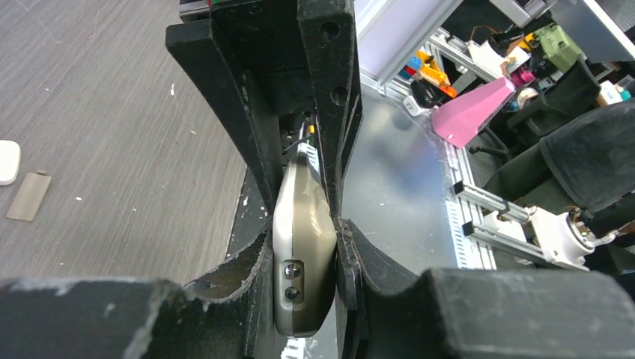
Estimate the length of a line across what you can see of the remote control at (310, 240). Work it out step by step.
Actual span: about 2.1 cm
Edge pixels: (273, 239), (335, 241)
Apparent span = sqrt((335 - 273)^2 + (241 - 239)^2) = 62 px
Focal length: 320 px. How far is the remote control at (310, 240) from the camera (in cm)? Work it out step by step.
Depth = focal length * actual span / apparent span = 320 * 2.1 / 62 = 10.8 cm
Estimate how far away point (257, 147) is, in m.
0.172
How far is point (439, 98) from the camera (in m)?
0.944
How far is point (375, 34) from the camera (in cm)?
80.4
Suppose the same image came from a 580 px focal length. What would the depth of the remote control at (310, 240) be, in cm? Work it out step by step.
Depth = focal length * actual span / apparent span = 580 * 2.1 / 62 = 19.6 cm
